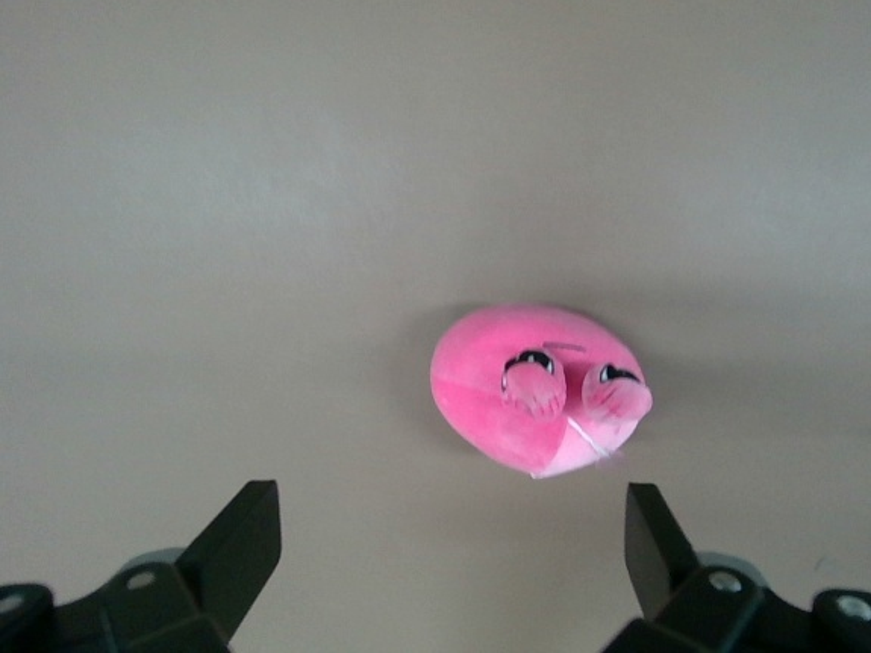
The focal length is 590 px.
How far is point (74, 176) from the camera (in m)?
0.562
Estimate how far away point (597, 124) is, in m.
0.583
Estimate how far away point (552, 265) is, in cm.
59.5
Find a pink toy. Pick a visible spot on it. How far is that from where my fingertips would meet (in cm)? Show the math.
Where the fingertips would meet: pixel (452, 517), depth ≈ 16.4 cm
Pink toy: pixel (540, 388), depth ≈ 41.0 cm
Forward = object depth - fingertip depth = 41.0 - 16.4 = 24.6 cm
Right of the fingertips ≈ 4.6 cm
Down from the fingertips ≈ 0.2 cm
Straight-line distance = √(forward² + right² + down²) = √(24.6² + 4.6² + 0.2²) = 25.0 cm
